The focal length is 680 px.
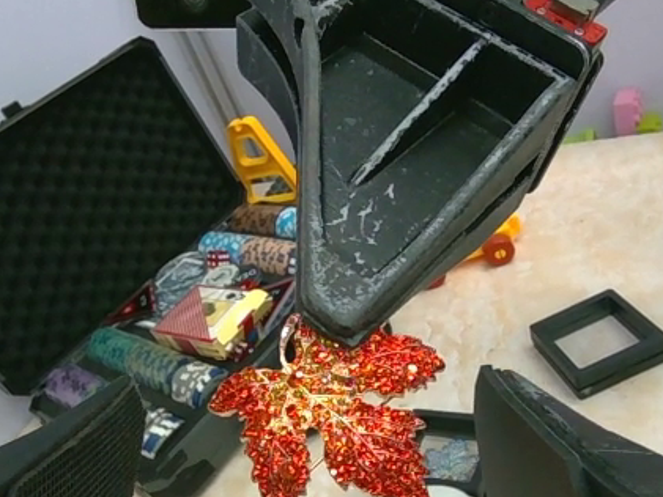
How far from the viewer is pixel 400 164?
160 mm

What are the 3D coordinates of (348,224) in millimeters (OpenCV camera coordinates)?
(4, -5, 149)

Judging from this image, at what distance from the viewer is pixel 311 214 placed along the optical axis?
14.8cm

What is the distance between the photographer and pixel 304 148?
0.157 m

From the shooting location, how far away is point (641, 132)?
75.5cm

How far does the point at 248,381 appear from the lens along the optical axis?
0.137m

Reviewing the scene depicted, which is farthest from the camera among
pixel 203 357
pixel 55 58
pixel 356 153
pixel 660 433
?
pixel 55 58

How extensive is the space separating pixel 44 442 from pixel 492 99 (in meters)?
0.127

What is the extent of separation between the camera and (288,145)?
3.182 feet

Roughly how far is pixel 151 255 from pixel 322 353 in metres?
0.595

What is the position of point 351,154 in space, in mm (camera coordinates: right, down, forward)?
(5, -22, 161)

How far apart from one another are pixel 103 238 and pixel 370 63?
54.6cm

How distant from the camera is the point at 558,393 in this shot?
47.5 centimetres

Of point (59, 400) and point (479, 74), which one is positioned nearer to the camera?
point (479, 74)

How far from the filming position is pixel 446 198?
0.155 metres

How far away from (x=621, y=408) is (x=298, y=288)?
14.87 inches

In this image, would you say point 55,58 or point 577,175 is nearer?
point 577,175

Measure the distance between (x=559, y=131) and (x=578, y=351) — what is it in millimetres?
362

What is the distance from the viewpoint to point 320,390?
13.4 cm

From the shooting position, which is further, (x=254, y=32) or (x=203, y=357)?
(x=203, y=357)

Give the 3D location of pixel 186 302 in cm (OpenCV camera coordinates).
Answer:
(-13.2, 5.0, 61.6)

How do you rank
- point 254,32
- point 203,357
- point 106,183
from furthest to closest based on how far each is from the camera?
1. point 106,183
2. point 203,357
3. point 254,32

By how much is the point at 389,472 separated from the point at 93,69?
635mm
